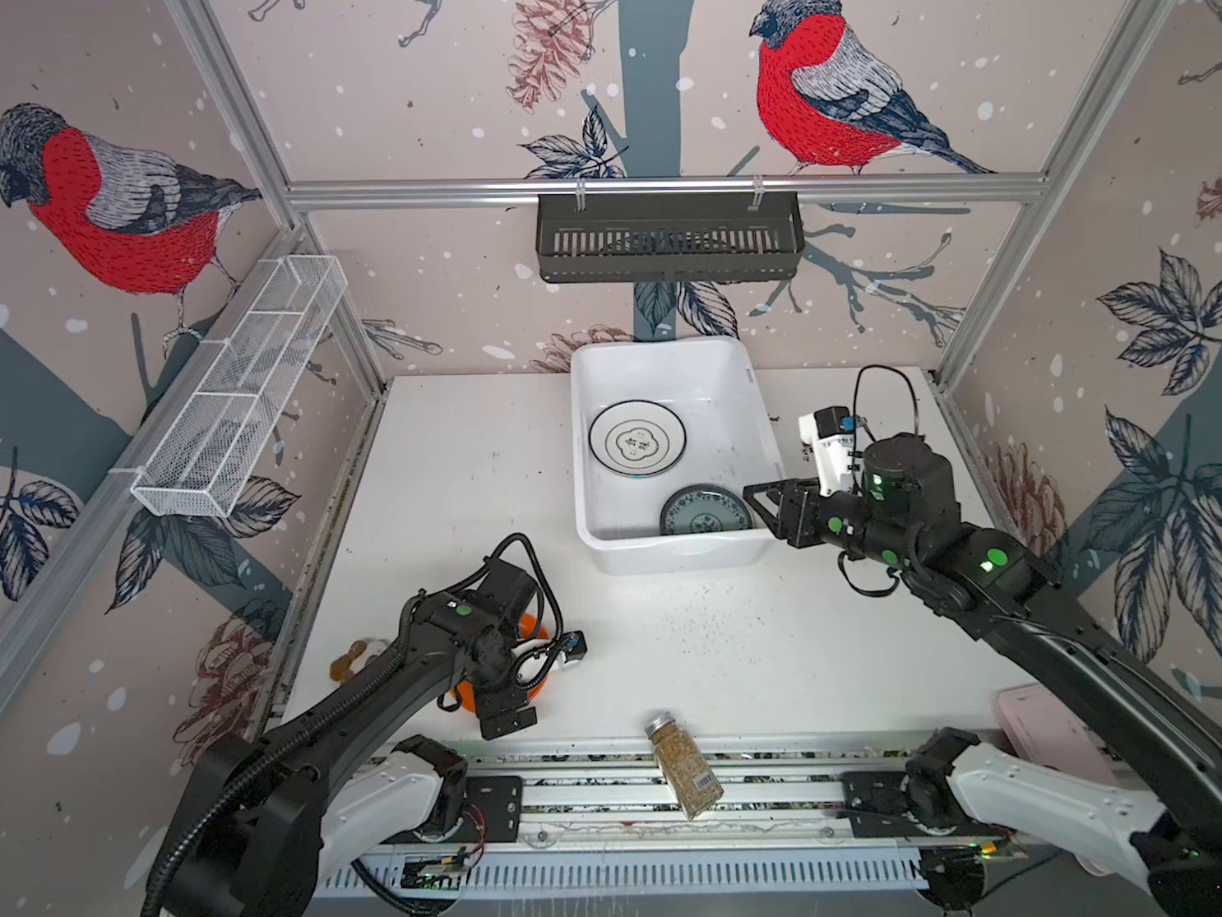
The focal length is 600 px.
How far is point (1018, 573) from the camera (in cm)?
49.4
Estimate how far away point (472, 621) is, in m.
0.61
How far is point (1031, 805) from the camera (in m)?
0.55
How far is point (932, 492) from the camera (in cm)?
50.5
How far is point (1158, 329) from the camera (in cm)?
73.9
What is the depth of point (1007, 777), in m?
0.59
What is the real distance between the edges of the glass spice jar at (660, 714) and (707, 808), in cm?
11.7
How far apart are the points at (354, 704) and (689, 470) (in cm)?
70.4
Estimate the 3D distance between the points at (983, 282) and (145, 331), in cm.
128.4
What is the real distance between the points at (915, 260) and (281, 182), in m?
1.06
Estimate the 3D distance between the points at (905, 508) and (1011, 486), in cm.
69.8
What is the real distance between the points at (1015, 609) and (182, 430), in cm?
87.2
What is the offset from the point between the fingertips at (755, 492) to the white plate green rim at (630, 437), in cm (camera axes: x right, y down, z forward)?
-14.9, -6.0, 40.0
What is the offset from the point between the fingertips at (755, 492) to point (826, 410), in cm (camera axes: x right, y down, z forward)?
5.5, -9.4, -8.9
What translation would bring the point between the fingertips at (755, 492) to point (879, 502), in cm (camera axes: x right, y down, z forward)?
7.5, -0.8, -17.4
